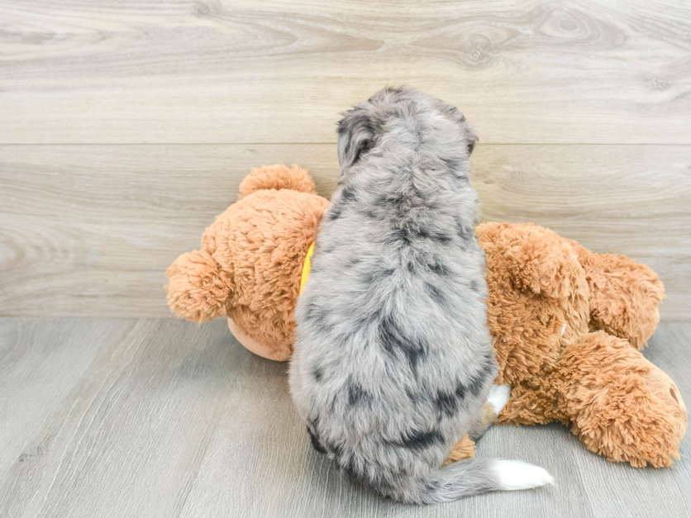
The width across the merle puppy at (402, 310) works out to 13 cm.
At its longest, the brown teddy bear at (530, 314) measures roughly 41 cm.
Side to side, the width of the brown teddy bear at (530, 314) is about 20 cm.
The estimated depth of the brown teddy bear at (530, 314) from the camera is 60 cm.
